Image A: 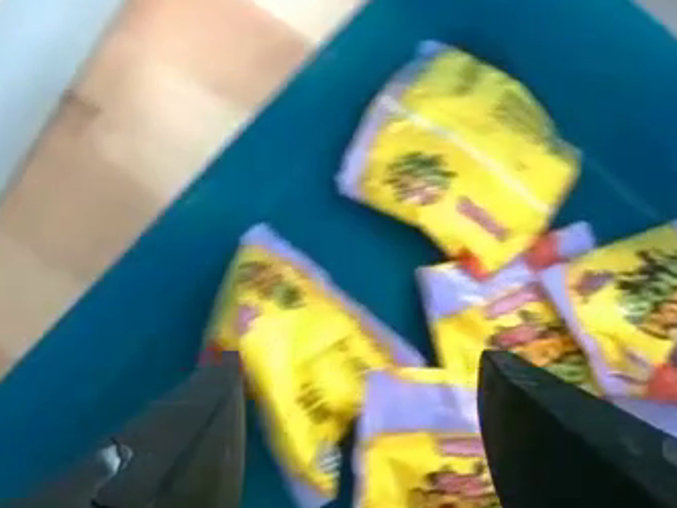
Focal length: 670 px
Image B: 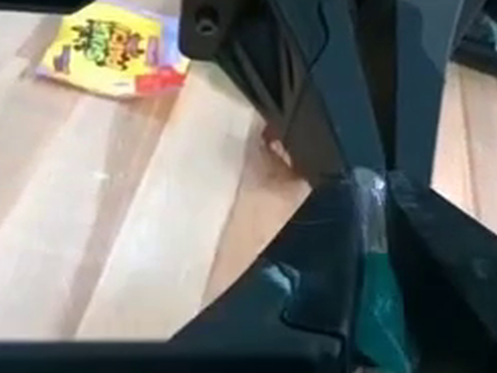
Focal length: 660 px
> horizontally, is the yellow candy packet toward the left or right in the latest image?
left
